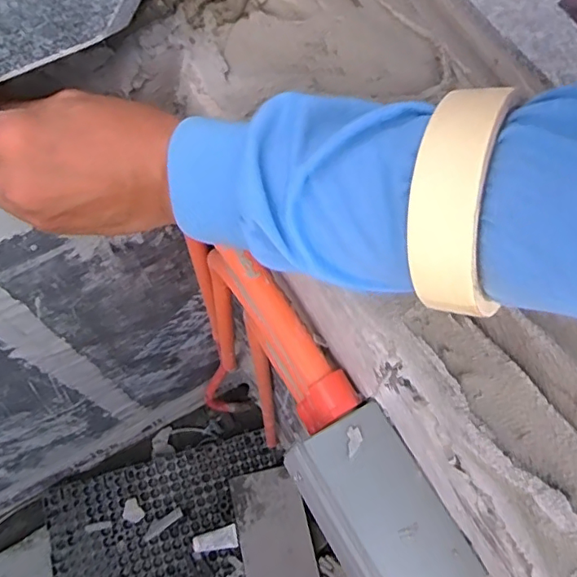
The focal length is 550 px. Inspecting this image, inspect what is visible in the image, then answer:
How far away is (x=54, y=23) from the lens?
0.931ft

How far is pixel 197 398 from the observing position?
4.236 feet

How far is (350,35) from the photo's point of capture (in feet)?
1.100

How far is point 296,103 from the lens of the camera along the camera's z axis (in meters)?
0.248

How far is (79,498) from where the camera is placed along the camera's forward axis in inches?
47.86

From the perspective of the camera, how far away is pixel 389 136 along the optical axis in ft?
0.721

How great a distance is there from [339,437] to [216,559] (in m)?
1.024

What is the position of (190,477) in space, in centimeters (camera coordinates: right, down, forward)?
(-22.5, 43.2, 125.2)

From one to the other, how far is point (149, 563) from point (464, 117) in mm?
1237

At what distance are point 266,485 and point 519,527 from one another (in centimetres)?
104.9

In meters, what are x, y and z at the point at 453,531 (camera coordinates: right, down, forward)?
(0.093, 0.137, 0.308)

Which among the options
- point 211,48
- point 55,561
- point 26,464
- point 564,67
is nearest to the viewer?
point 564,67

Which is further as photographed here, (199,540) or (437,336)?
(199,540)

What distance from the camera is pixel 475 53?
342 mm

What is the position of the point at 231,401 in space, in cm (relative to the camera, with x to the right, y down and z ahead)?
(-13.9, 27.2, 131.9)

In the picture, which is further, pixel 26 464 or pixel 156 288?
pixel 26 464

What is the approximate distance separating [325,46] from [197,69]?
0.264 feet

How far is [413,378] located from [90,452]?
42.18 inches

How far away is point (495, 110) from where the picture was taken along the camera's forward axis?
0.199 m

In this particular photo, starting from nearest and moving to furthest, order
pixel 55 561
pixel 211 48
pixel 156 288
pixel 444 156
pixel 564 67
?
pixel 444 156 < pixel 564 67 < pixel 211 48 < pixel 156 288 < pixel 55 561

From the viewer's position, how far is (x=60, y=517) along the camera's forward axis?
119.8cm

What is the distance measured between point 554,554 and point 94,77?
366 millimetres

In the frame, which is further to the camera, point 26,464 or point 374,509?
point 26,464
